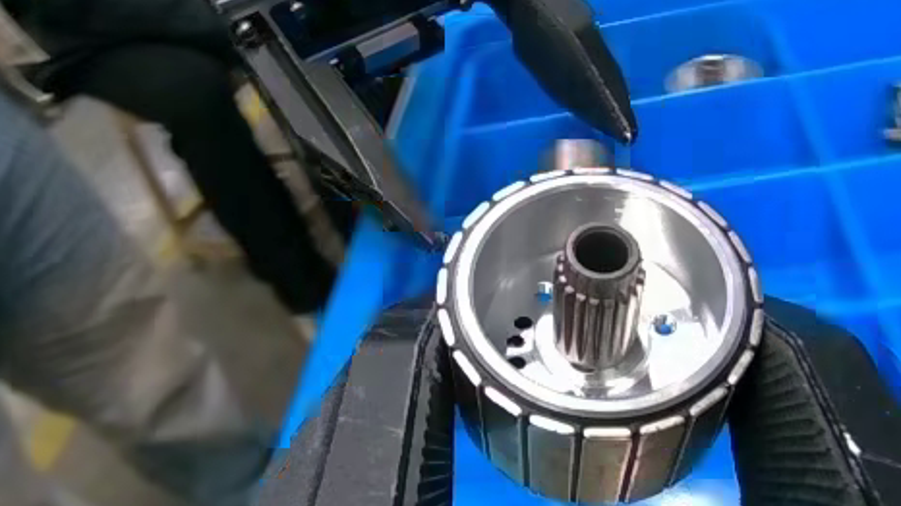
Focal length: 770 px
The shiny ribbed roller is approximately 3.4 cm in width.
